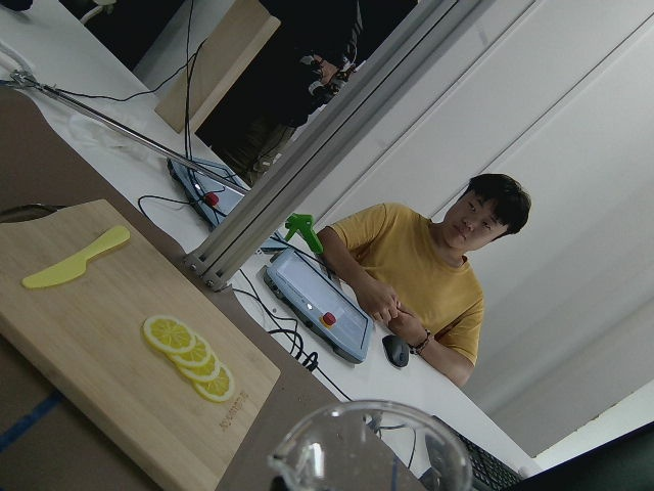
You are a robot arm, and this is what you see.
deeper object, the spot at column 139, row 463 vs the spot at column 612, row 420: spot at column 612, row 420
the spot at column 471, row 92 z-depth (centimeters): 232
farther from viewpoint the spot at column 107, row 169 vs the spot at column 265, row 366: spot at column 107, row 169
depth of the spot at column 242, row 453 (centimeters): 51
